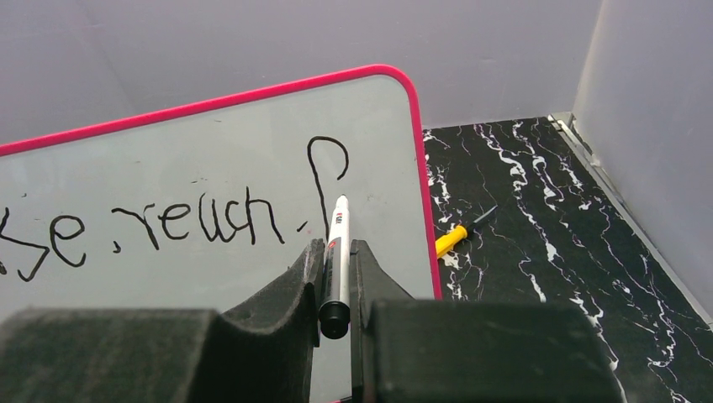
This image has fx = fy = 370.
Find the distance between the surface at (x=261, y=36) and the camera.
22.5 in
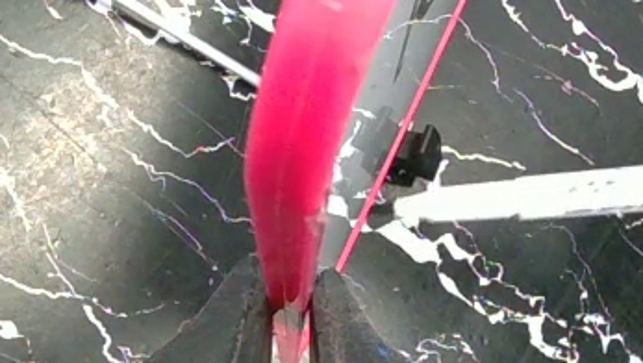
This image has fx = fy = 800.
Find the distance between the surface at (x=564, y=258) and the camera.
14.7 in
